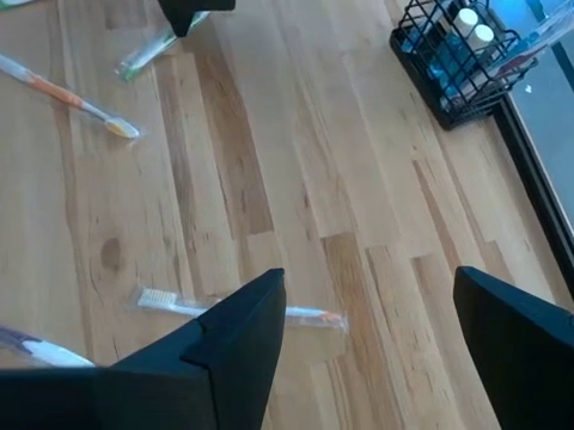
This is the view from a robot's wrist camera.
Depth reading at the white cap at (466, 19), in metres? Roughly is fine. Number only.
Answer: 0.43
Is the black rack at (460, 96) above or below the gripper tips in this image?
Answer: above
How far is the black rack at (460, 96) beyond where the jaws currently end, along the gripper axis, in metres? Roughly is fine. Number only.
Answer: 0.38
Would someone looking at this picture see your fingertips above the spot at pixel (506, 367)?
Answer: yes
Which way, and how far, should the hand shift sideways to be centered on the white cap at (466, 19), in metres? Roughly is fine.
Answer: right 0.13
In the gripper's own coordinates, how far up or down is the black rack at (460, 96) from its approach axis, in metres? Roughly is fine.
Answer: up 0.03
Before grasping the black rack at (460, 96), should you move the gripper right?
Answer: yes
